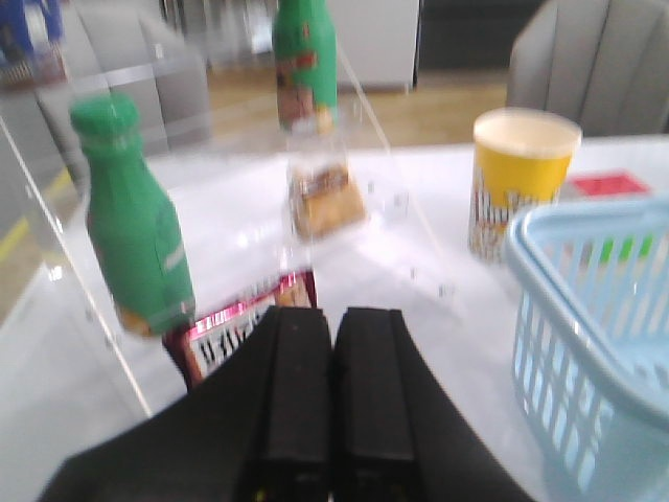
Query: In this picture, how far from the camera is the surface at 355,410? In mm, please.
Result: roughly 80 mm
Query: Quick one: depth of the surface at 343,213? In mm, please.
Result: roughly 537 mm
Query: Give me the depth of the surface at 287,131. In mm, please.
Result: roughly 557 mm
Query: Along the viewing direction, how far away is the surface at 349,268? In mm, please.
Result: roughly 676 mm
Query: Tell me the distance between the camera and the surface at 45,318. In mm, please.
Result: roughly 609 mm
